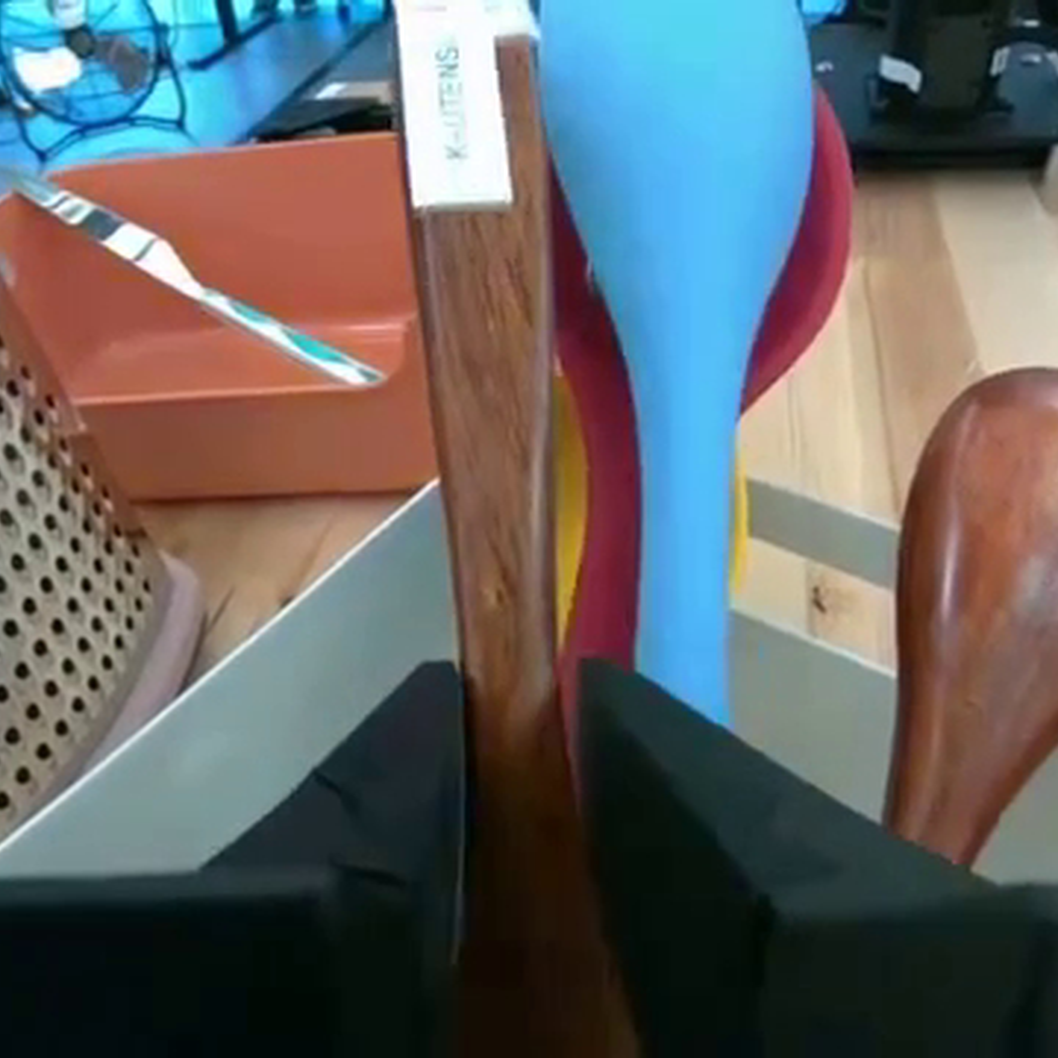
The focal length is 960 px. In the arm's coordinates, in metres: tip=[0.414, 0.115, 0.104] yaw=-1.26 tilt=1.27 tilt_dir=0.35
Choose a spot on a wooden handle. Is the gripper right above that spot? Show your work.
Wooden handle: pixel (483, 442)
Where the gripper would land: (529, 703)
Gap right in the image ~ -0.001 m
Gap up in the image ~ 0.003 m
Image right, in the arm's axes = (cos(yaw), sin(yaw)) = (cos(-1.26), sin(-1.26)) = (0.306, -0.952)
Image up, in the arm's axes = (-sin(yaw), cos(yaw)) = (0.952, 0.306)
Move = gap right * image right + gap up * image up = -0.001 * (0.306, -0.952) + 0.003 * (0.952, 0.306) = (0.003, 0.002) m
Goal = tip + move = (0.414, 0.115) + (0.003, 0.002) = (0.417, 0.117) m
Distance to move = sqrt(0.003**2 + 0.002**2) = 0.004 m
Lined up (within 0.02 m)? 0.004 < 0.02, so yes
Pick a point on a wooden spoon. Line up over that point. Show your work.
Wooden spoon: pixel (1018, 589)
Where the gripper would land: (529, 703)
Gap right in the image ~ 0.074 m
Gap up in the image ~ 0.032 m
Image right, in the arm's axes = (cos(yaw), sin(yaw)) = (cos(-1.26), sin(-1.26)) = (0.306, -0.952)
Image up, in the arm's axes = (-sin(yaw), cos(yaw)) = (0.952, 0.306)
Move = gap right * image right + gap up * image up = 0.074 * (0.306, -0.952) + 0.032 * (0.952, 0.306) = (0.053, -0.061) m
Goal = tip + move = (0.414, 0.115) + (0.053, -0.061) = (0.467, 0.054) m
Distance to move = sqrt(0.053**2 + (-0.061)**2) = 0.081 m
Lined up to begin with (within 0.02 m)? 0.081 >= 0.02, so no
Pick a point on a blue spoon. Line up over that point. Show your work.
Blue spoon: pixel (689, 324)
Where the gripper would land: (529, 703)
Gap right in the image ~ 0.025 m
Gap up in the image ~ 0.040 m
Image right, in the arm's axes = (cos(yaw), sin(yaw)) = (cos(-1.26), sin(-1.26)) = (0.306, -0.952)
Image up, in the arm's axes = (-sin(yaw), cos(yaw)) = (0.952, 0.306)
Move = gap right * image right + gap up * image up = 0.025 * (0.306, -0.952) + 0.040 * (0.952, 0.306) = (0.046, -0.012) m
Goal = tip + move = (0.414, 0.115) + (0.046, -0.012) = (0.460, 0.103) m
Distance to move = sqrt(0.046**2 + (-0.012)**2) = 0.048 m
Lined up to begin with (within 0.02 m)? 0.048 >= 0.02, so no
